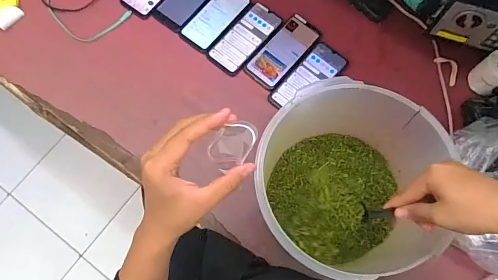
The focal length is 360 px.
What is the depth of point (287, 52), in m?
0.738
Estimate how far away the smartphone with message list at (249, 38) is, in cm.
75.1
